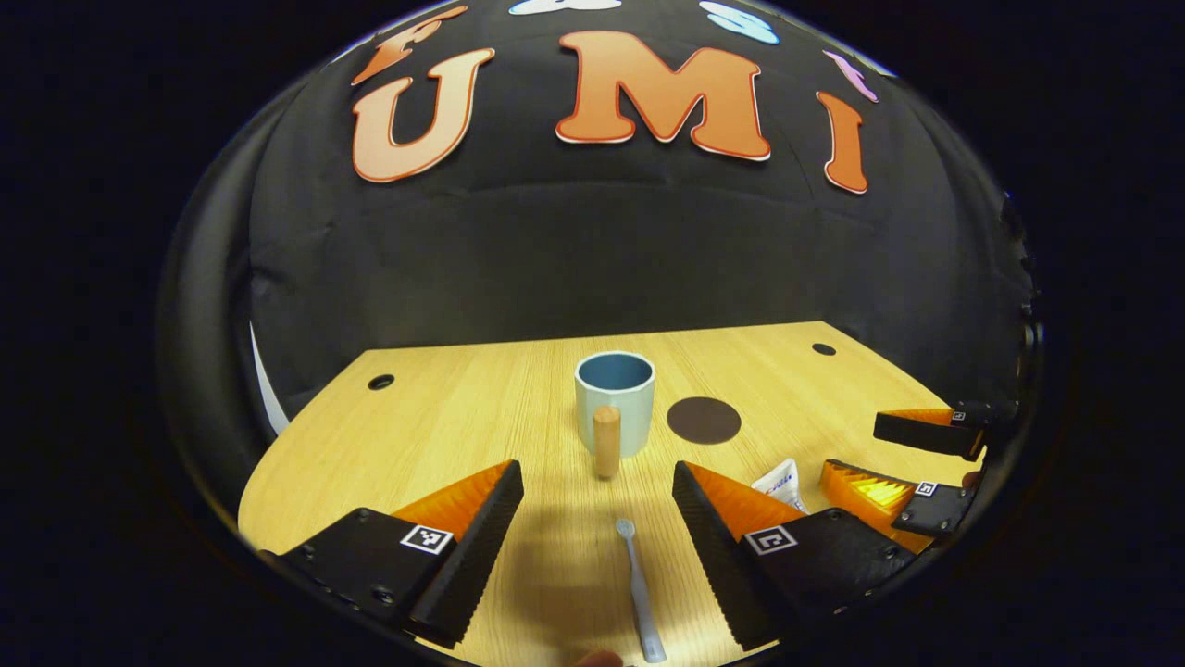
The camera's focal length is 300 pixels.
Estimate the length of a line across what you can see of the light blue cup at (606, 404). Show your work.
True size: about 6.6 cm
Endpoints: (577, 404), (652, 404)
Size in pixels = 652 - 577 = 75 px
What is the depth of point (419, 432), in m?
0.304
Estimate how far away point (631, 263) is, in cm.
49.6
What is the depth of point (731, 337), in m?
0.505
